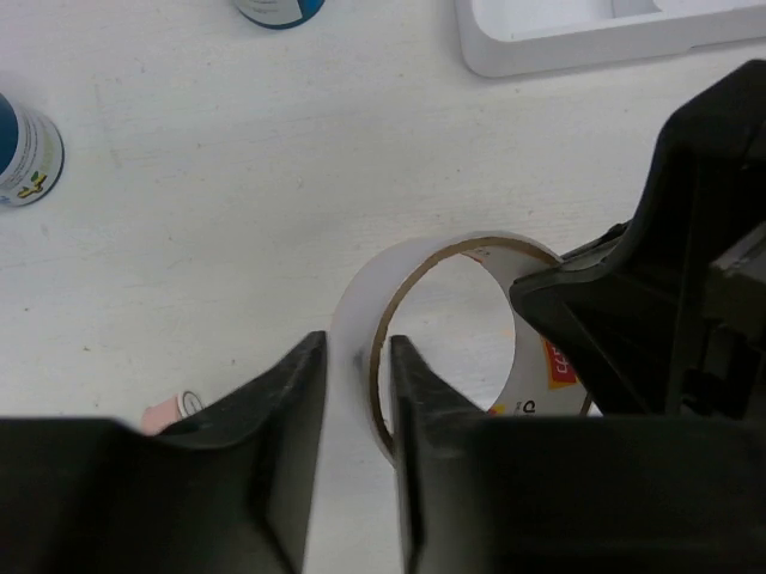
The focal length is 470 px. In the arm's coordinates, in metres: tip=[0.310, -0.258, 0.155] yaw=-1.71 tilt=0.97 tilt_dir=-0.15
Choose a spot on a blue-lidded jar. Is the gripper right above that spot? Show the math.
Blue-lidded jar: pixel (30, 140)
Spot straight below the gripper: (357, 344)
Gap right in the picture ≈ -0.194 m
Gap up in the picture ≈ 0.114 m
Picture right, in the arm's axes = (cos(yaw), sin(yaw)) = (cos(-1.71), sin(-1.71)) = (-0.139, -0.990)
Picture up, in the arm's axes = (-sin(yaw), cos(yaw)) = (0.990, -0.139)
Move = gap right × picture right + gap up × picture up = -0.194 × (-0.139, -0.990) + 0.114 × (0.990, -0.139) = (0.140, 0.176) m
Goal = tip + move = (0.310, -0.258) + (0.140, 0.176) = (0.450, -0.082) m
Distance to move = √(0.140² + 0.176²) = 0.225 m
Lined up (within 0.02 m)? 0.225 ≥ 0.02, so no
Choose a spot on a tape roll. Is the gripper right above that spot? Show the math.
Tape roll: pixel (543, 385)
Spot straight below the gripper: (357, 344)
Gap right in the picture ≈ 0.077 m
Gap up in the picture ≈ -0.018 m
Picture right, in the arm's axes = (cos(yaw), sin(yaw)) = (cos(-1.71), sin(-1.71)) = (-0.139, -0.990)
Picture up, in the arm's axes = (-sin(yaw), cos(yaw)) = (0.990, -0.139)
Move = gap right × picture right + gap up × picture up = 0.077 × (-0.139, -0.990) + (-0.018) × (0.990, -0.139) = (-0.029, -0.074) m
Goal = tip + move = (0.310, -0.258) + (-0.029, -0.074) = (0.281, -0.332) m
Distance to move = √((-0.029)² + (-0.074)²) = 0.079 m
Lined up (within 0.02 m)? 0.079 ≥ 0.02, so no
